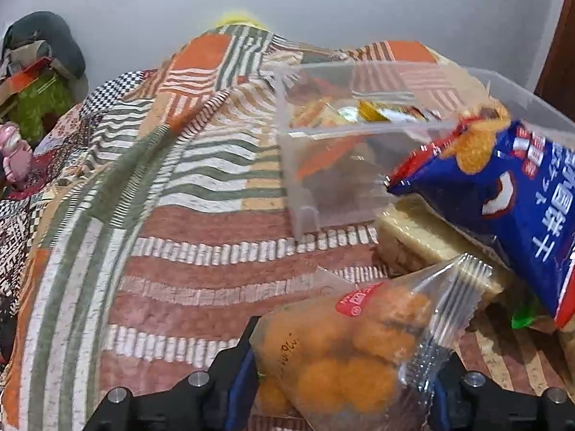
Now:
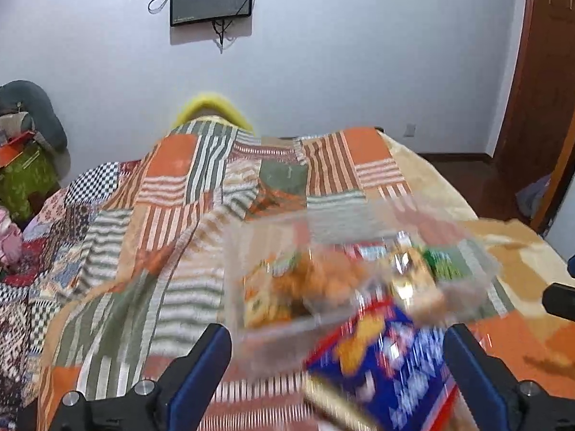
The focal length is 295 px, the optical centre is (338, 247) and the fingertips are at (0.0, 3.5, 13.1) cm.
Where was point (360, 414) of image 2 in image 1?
[476, 249]
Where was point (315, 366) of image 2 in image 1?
[411, 178]
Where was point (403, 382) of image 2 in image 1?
[547, 187]
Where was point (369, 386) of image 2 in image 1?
[505, 184]
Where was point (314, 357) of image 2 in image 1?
[407, 169]
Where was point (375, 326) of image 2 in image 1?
[497, 123]
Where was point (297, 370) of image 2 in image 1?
[359, 223]
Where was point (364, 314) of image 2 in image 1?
[470, 122]
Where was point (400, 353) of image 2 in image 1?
[538, 149]
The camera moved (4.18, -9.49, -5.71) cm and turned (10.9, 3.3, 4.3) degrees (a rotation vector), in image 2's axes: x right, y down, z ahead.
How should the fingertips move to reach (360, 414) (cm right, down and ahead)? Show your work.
Match in image 1: (476, 249)
Lens distortion: too large to triangulate
Depth by eye: about 18.3 cm
Right of the camera: about 1.6 cm
Down from the camera: about 11.7 cm
From the fingertips = (right, down, depth) - fingertips = (1.6, 11.7, 18.3) - (0.0, 3.5, 13.1) = (1.6, 8.2, 5.2) cm
Is that point where the fingertips would close? no
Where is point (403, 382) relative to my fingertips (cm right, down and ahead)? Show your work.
Match in image 1: (547, 187)
Lens distortion: too large to triangulate
Depth by eye: about 16.7 cm
Right of the camera: about 4.0 cm
Down from the camera: about 8.4 cm
From the fingertips = (right, down, depth) - fingertips = (4.0, 8.4, 16.7) - (0.0, 3.5, 13.1) = (4.0, 4.9, 3.6) cm
Is that point where the fingertips would close? no
